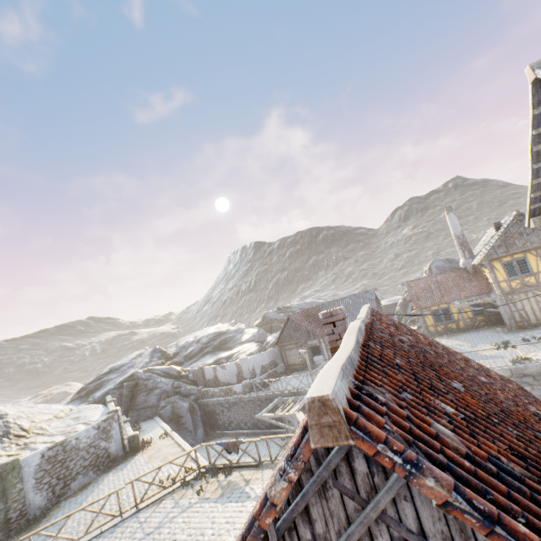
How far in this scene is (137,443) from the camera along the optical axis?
1900 cm

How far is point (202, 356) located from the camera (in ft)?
125

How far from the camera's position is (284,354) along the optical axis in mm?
29812

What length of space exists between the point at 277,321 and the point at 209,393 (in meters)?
22.1

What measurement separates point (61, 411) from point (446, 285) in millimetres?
40755

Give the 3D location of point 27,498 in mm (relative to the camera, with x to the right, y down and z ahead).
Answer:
(-12361, 11587, 13758)

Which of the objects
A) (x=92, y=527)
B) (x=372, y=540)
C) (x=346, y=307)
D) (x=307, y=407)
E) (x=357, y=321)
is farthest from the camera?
(x=346, y=307)

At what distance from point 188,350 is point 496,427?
41245 mm

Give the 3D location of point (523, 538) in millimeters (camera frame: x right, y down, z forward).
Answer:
(1334, 1409, 1425)

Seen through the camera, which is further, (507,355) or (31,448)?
(31,448)

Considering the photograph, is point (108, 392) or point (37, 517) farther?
point (108, 392)

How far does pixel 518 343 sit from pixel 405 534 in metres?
22.9

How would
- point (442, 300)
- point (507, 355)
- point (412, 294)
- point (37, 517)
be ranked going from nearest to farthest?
point (37, 517), point (507, 355), point (442, 300), point (412, 294)

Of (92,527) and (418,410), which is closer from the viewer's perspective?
(418,410)

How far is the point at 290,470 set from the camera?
6.15 feet

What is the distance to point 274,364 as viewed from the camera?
29359mm

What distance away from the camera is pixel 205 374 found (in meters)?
29.4

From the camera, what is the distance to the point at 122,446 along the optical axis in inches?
736

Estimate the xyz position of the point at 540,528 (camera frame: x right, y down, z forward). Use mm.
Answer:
(1550, 1482, 1553)

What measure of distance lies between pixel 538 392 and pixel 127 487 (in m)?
22.7

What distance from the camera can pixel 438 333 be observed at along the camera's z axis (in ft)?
88.0

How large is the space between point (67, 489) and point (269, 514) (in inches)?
811

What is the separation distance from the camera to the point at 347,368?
7.98ft
